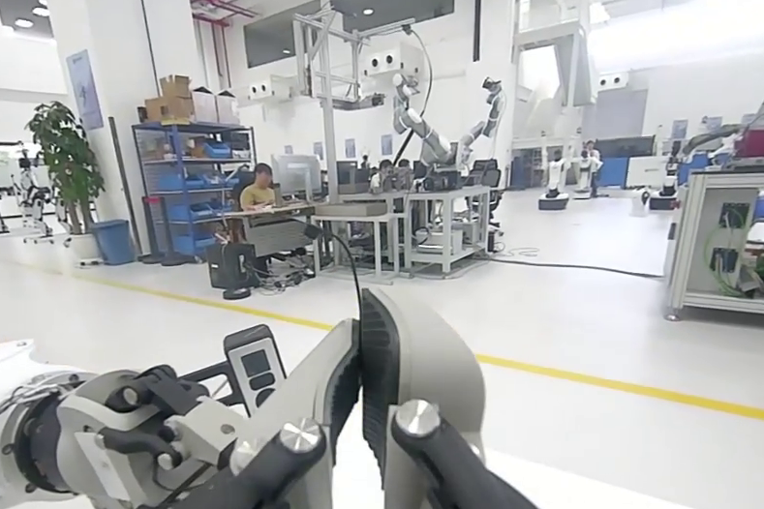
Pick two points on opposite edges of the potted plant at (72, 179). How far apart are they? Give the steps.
Actual size ≈ 55.6 cm
Edges: (53, 187), (99, 170)
Apparent size = √((99 − 53)² + (187 − 170)²) = 49 px
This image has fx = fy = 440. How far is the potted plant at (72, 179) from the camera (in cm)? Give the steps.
Distance from the camera = focal length × actual size / apparent size = 440 × 55.6 / 49 = 499.3 cm
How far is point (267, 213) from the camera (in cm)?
411.8
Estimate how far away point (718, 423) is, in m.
1.767
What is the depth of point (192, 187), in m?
4.735
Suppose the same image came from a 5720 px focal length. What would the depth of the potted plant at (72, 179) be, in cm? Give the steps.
Distance from the camera = focal length × actual size / apparent size = 5720 × 55.6 / 49 = 6490.4 cm
